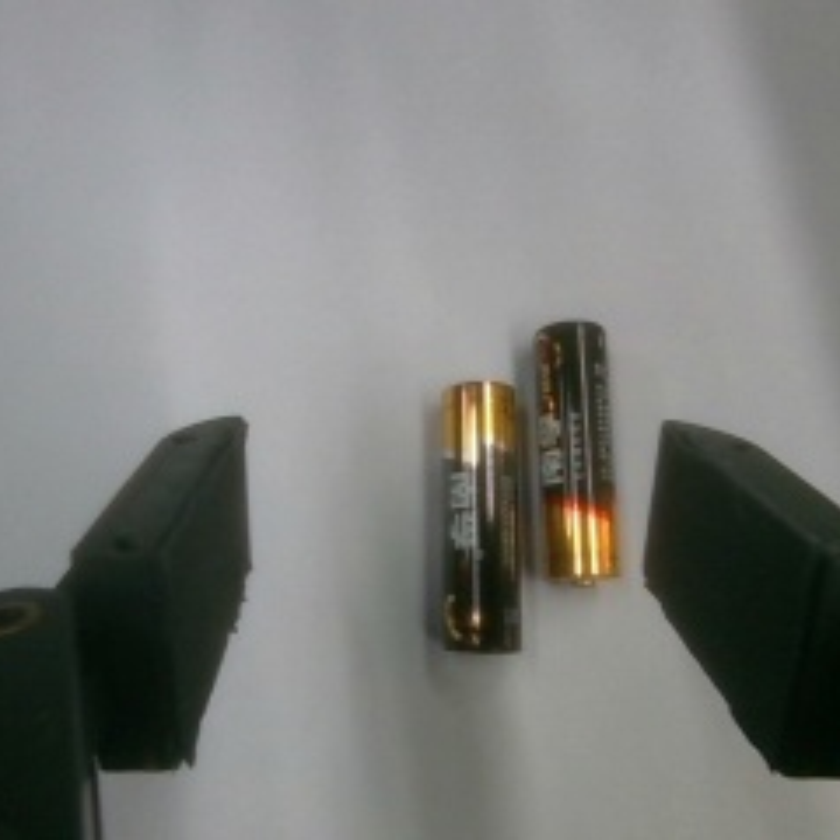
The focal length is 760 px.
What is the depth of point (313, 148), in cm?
16.4
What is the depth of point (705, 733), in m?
0.14
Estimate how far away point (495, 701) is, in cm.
13.9
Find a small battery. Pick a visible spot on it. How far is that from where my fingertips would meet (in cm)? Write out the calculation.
Where the fingertips would meet: at (440, 464), depth ≈ 11.2 cm
Small battery: at (481, 488), depth ≈ 13.7 cm
Ahead = object depth - fingertip depth = 13.7 - 11.2 = 2.5 cm
Right of the fingertips ≈ 0.9 cm
Down from the fingertips ≈ 0.6 cm
Straight-line distance = √(ahead² + right² + down²) = √(2.5² + 0.9² + 0.6²) = 2.7 cm
